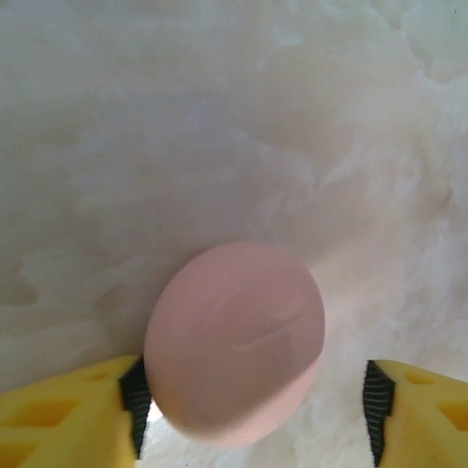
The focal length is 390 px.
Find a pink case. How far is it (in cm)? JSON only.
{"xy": [234, 341], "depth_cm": 8.4}
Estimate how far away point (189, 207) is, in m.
0.095
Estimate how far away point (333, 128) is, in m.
0.117
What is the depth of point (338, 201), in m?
0.123
